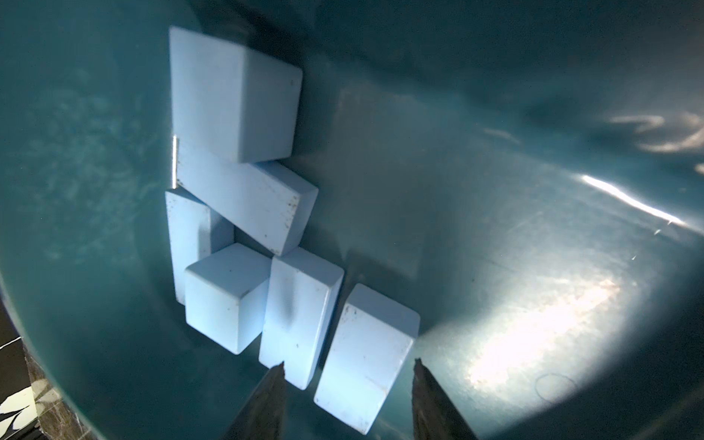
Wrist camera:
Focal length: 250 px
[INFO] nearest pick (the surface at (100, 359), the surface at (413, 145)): surface at (413, 145)
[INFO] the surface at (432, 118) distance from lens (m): 0.081
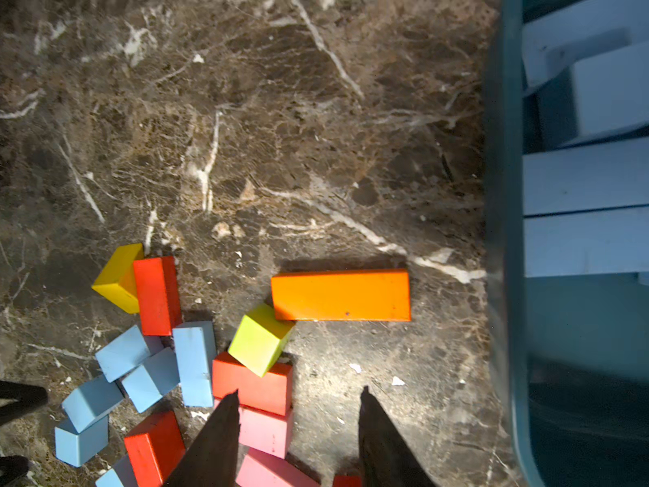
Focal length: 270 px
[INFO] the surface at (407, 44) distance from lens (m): 0.173
